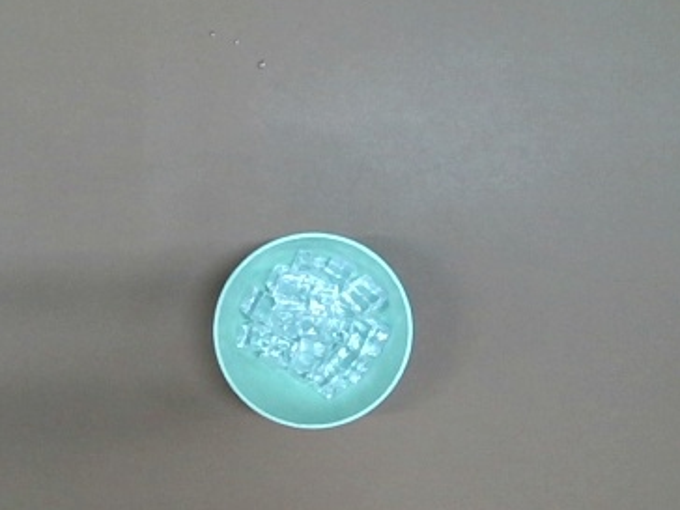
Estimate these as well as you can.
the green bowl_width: 13.5 centimeters
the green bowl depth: 51.9 centimeters
